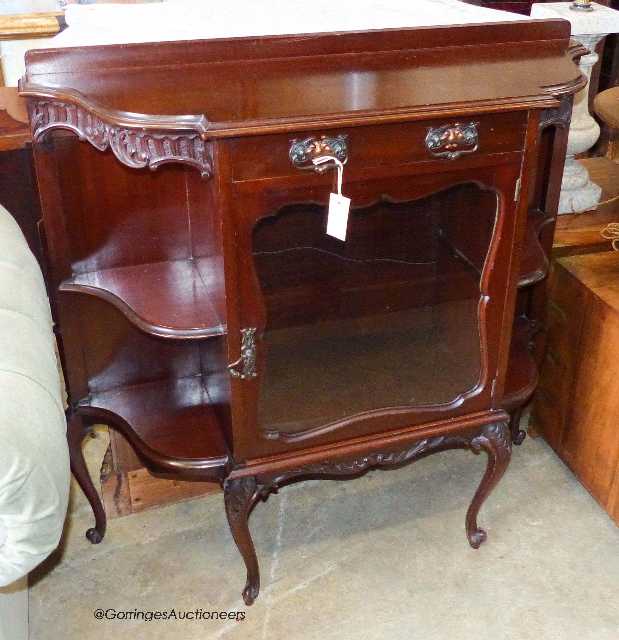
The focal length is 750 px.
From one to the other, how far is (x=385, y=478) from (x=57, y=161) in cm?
85

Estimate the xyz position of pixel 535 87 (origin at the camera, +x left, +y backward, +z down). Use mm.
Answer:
(-291, -962, -301)

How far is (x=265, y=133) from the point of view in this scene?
806 millimetres

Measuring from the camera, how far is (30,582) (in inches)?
48.9

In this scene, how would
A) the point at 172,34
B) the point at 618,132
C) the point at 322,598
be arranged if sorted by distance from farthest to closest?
1. the point at 618,132
2. the point at 322,598
3. the point at 172,34

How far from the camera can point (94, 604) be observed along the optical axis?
3.96 ft

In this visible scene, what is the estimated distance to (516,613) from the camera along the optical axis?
1.19 m

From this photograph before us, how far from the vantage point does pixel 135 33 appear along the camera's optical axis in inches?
40.7

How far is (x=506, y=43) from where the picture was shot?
3.68 ft

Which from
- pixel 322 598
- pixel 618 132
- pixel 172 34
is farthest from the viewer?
pixel 618 132

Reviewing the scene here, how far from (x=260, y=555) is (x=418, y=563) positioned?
0.27m

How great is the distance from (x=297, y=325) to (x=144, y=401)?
347 millimetres

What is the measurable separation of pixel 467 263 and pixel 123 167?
518 millimetres

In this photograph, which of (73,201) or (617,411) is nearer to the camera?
(73,201)

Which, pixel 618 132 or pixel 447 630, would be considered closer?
pixel 447 630

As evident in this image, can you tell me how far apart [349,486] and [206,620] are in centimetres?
39

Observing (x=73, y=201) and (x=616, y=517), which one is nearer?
(x=73, y=201)

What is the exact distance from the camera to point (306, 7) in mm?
1211

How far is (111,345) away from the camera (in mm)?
1242

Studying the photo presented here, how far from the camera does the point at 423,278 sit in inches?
43.5

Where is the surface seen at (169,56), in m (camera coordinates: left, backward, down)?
(0.18, -0.97, -0.34)

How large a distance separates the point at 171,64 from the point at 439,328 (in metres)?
0.52

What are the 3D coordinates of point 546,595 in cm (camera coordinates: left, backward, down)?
(-39, -122, 45)
